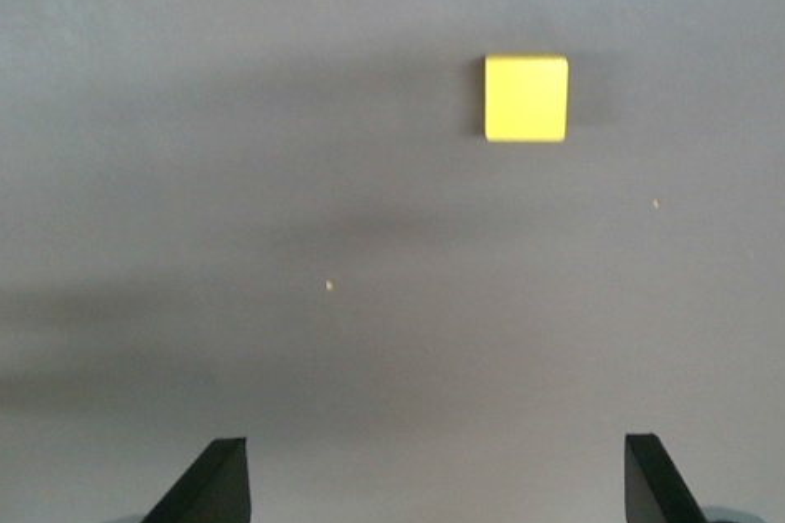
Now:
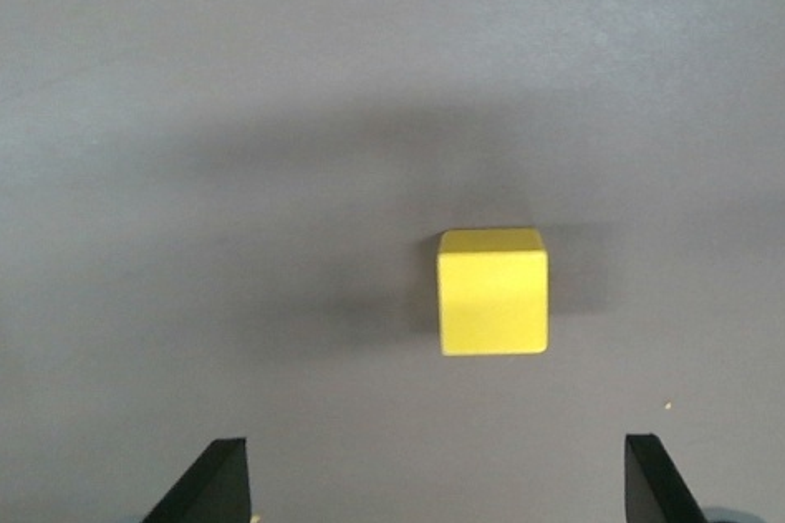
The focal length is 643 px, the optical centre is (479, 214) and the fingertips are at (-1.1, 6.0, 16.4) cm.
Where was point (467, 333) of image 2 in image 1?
[505, 121]
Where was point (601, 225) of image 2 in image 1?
[611, 54]
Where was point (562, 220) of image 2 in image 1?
[579, 49]
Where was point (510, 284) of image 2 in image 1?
[538, 83]
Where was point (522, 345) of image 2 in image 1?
[546, 133]
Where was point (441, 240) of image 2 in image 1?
[485, 56]
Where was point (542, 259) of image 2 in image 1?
[564, 64]
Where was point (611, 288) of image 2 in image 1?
[617, 104]
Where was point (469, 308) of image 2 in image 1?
[507, 101]
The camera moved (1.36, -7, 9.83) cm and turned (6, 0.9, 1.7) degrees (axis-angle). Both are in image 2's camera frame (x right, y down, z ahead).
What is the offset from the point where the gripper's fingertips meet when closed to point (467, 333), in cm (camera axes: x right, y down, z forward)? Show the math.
Match in image 1: (505, 121)
Lens distortion: small
Without the rotation = (505, 121) rotated by (-6, -0.9, -1.7) degrees = (493, 188)
Shift in y = 188 - 333 = -145 px
Pixels from centre = 188 - 214 = -26 px
Depth = (focal length × move down - pixels from centre × move ahead) / shift = (643 × (-7) - (-26) × 9.83) / (-145) = (-4501 - (-255.58)) / (-145) = -4245.42 / (-145) = 29.3 cm
Right of the camera = (x - centre x) × depth / focal length = (467 - 479) × 29.3 / 643 = -0.5 cm
Down from the camera = (y - centre y) × depth / focal length = (333 - 214) × 29.3 / 643 = 5.4 cm
Offset = (right, down, depth) - fingertips = (-0.5, 5.4, 29.3) - (-1.1, 6.0, 16.4) = (0.6, -0.6, 12.9) cm
Is that point where the fingertips would close? no
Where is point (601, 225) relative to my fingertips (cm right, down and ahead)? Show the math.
Match in image 1: (611, 54)
Lens distortion: small
Without the rotation = (611, 54) rotated by (-6, -0.9, -1.7) degrees = (594, 121)
Shift in y = 121 - 225 = -104 px
Pixels from centre = 121 - 214 = -93 px
Depth = (focal length × move down - pixels from centre × move ahead) / shift = (643 × (-7) - (-93) × 9.83) / (-104) = (-4501 - (-914.19)) / (-104) = -3586.81 / (-104) = 34.5 cm
Right of the camera = (x - centre x) × depth / focal length = (601 - 479) × 34.5 / 643 = 6.5 cm
Down from the camera = (y - centre y) × depth / focal length = (225 - 214) × 34.5 / 643 = 0.6 cm
Offset = (right, down, depth) - fingertips = (6.5, 0.6, 34.5) - (-1.1, 6.0, 16.4) = (7.6, -5.4, 18.1) cm
Is that point where the fingertips would close? no
